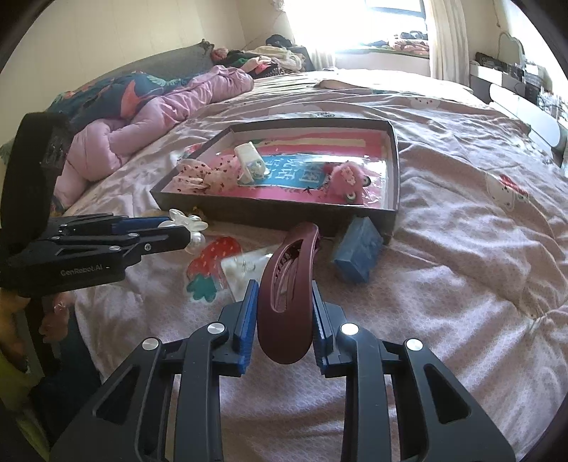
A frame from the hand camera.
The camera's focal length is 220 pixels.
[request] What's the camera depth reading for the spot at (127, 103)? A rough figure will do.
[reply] 0.59 metres.
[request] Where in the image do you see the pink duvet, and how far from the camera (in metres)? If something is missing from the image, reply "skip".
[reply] (156, 114), 0.68 metres
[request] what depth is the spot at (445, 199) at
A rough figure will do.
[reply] 0.19 metres.
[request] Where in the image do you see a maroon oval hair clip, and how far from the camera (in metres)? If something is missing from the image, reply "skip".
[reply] (286, 295), 0.11 metres
